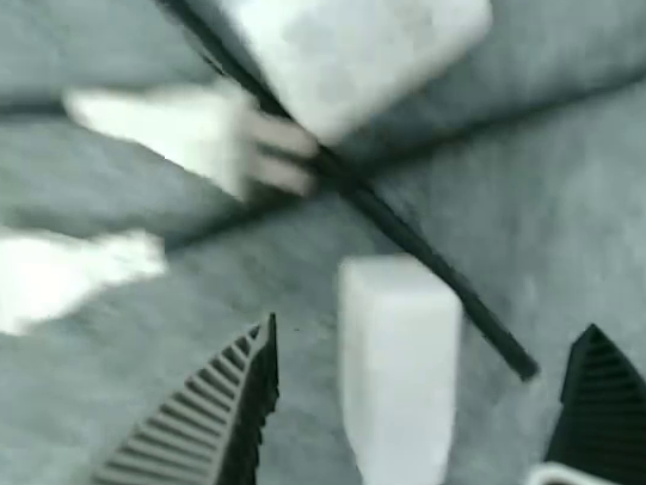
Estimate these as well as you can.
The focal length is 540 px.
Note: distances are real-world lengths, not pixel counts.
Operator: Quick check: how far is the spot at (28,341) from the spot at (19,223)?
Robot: 0.033 metres
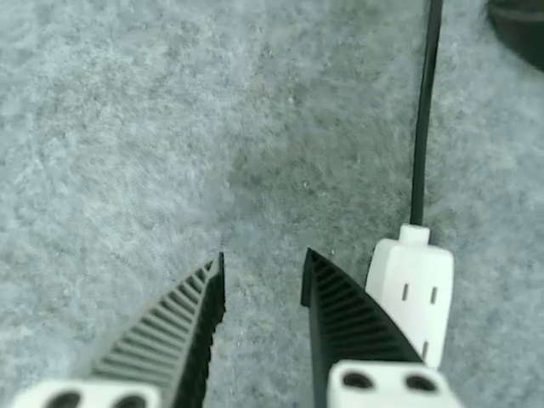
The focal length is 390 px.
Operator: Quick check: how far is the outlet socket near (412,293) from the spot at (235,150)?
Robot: 0.089 metres
